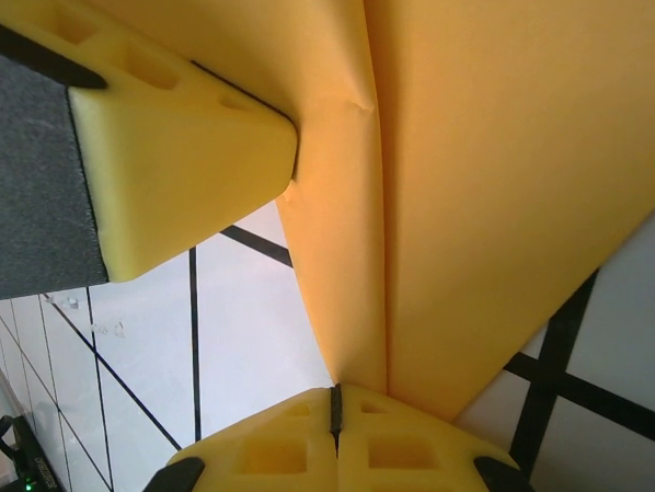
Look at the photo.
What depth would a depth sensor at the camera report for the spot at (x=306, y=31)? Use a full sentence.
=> From where the picture was taken, the spot at (x=306, y=31) is about 69 millimetres away.
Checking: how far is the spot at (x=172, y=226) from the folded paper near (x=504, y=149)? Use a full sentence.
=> In the real scene, the spot at (x=172, y=226) and the folded paper near (x=504, y=149) are separated by 54 millimetres, point to point.
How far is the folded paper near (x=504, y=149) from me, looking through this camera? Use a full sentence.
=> The folded paper near (x=504, y=149) lies at roughly 62 millimetres from the camera.
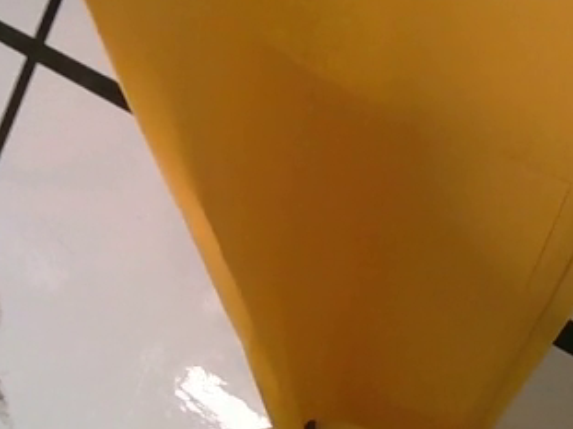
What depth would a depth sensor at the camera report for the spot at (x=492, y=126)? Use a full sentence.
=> From where the picture was taken, the spot at (x=492, y=126) is about 99 millimetres away.
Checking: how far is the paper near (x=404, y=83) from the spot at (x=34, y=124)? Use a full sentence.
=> In the real scene, the paper near (x=404, y=83) and the spot at (x=34, y=124) are separated by 79 millimetres, point to point.
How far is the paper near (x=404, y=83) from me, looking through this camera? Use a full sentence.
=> The paper near (x=404, y=83) lies at roughly 106 millimetres from the camera.
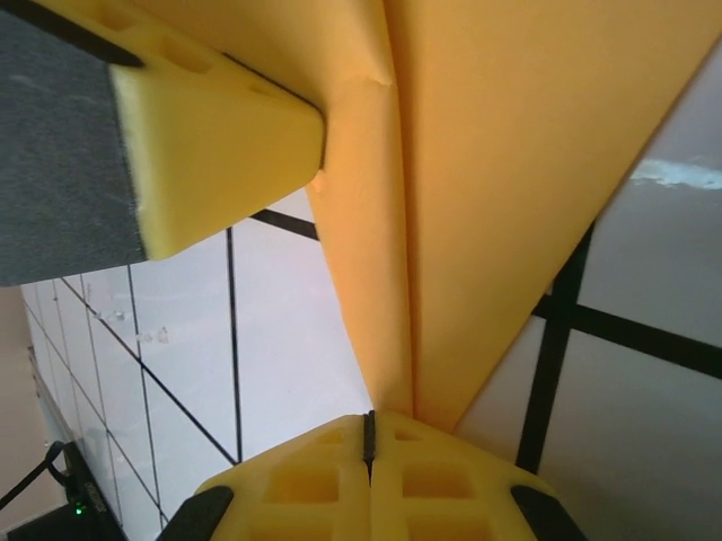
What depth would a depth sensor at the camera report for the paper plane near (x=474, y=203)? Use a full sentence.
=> From where the picture was taken, the paper plane near (x=474, y=203) is about 74 millimetres away.
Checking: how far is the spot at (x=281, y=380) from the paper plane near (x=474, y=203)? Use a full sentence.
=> In the real scene, the spot at (x=281, y=380) and the paper plane near (x=474, y=203) are separated by 83 millimetres, point to point.
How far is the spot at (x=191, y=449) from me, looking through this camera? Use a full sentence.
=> The spot at (x=191, y=449) lies at roughly 201 millimetres from the camera.
